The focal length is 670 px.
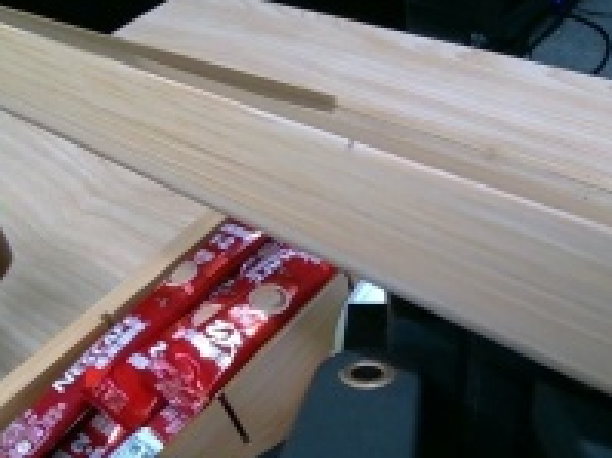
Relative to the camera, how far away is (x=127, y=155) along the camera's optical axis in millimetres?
94

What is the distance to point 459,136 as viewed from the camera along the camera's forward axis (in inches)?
17.10

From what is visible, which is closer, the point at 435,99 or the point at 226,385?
the point at 226,385

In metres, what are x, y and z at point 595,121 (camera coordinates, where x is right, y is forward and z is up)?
(0.188, 0.417, 0.070)

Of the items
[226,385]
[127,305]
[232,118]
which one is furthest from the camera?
[127,305]

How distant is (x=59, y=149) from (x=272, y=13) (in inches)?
8.98

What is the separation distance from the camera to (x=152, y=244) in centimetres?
42.3

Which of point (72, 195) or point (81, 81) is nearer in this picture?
point (81, 81)

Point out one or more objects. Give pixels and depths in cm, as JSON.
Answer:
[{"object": "box lid", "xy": [382, 213], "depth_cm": 7.1}]

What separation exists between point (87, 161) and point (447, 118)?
0.26 metres

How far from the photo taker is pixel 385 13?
165.8 centimetres

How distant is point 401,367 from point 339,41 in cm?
51.8

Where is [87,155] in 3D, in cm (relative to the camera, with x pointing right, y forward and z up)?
(-15.8, 51.5, 5.4)

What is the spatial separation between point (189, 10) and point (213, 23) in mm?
49

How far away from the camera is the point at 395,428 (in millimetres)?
63

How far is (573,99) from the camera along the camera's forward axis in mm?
438

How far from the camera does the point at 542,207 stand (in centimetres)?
6.0

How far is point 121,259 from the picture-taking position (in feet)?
1.38
